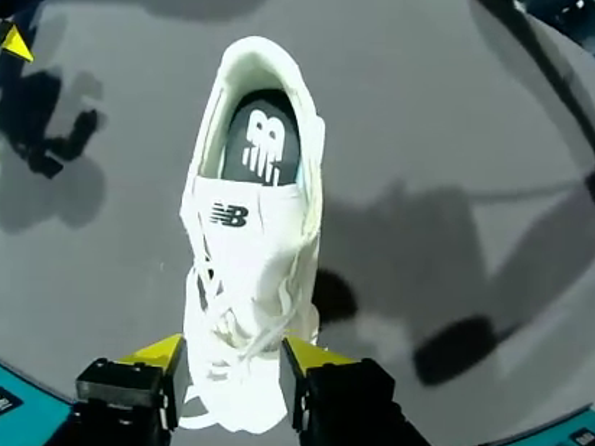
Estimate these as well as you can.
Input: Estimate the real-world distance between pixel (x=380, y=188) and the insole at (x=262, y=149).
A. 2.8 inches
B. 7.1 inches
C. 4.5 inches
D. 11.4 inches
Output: C.
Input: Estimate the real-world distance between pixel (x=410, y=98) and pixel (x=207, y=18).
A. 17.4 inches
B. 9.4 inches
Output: B.
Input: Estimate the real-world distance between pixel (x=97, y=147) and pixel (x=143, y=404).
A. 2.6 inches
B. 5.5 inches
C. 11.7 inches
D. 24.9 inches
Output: C.
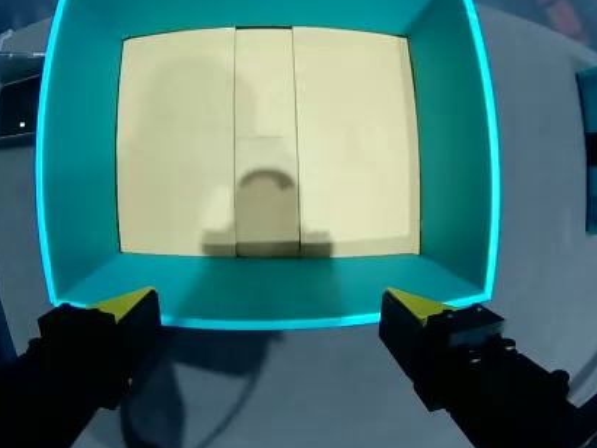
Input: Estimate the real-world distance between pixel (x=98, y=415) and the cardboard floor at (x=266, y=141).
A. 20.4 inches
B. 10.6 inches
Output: A.
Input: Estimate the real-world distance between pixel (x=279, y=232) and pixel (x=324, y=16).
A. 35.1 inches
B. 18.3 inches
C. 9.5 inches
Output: C.
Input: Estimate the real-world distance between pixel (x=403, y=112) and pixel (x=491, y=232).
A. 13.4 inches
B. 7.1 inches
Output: B.
